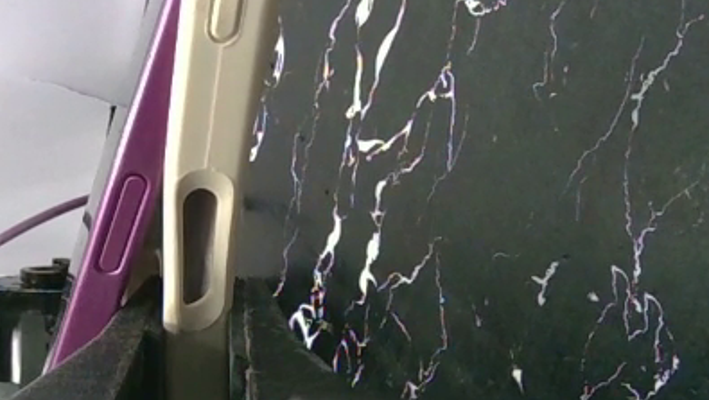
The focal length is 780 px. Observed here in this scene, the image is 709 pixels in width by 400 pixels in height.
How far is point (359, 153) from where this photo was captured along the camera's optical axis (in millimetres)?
361

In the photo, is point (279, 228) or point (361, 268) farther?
point (279, 228)

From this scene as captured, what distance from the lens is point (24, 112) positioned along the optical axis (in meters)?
0.676

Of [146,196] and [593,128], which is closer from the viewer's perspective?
[146,196]

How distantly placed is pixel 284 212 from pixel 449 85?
5.80 inches

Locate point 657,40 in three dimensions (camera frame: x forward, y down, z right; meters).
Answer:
(0.230, -0.044, 0.083)

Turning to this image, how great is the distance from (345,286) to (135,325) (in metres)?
0.260

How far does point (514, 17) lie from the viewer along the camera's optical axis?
0.278 meters

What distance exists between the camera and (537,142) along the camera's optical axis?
0.268 meters

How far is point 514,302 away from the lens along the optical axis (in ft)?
0.900

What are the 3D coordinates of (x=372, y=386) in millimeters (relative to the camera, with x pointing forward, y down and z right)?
(346, 82, 7)

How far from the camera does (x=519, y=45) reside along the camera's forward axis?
27.5cm

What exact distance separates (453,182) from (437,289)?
0.043 meters

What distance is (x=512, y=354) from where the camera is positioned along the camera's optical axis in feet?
0.902

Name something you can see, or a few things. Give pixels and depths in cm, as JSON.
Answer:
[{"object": "cream phone case", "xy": [218, 124], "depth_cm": 10.6}]

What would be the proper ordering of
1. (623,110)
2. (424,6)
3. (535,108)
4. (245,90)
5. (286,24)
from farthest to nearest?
(286,24) → (424,6) → (535,108) → (623,110) → (245,90)

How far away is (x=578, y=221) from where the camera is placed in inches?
9.94

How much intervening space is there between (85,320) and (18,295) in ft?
1.060
